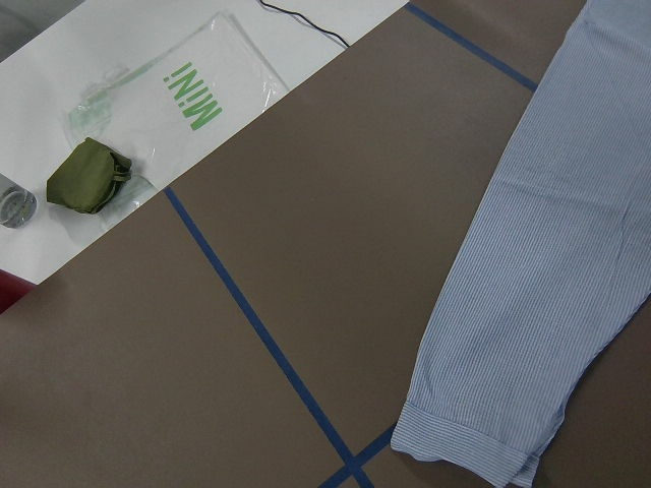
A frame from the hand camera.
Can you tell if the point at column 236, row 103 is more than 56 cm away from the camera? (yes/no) Yes
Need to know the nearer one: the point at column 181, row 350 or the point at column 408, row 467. Closer: the point at column 408, row 467
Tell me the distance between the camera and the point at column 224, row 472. I'd say 44.2 cm.
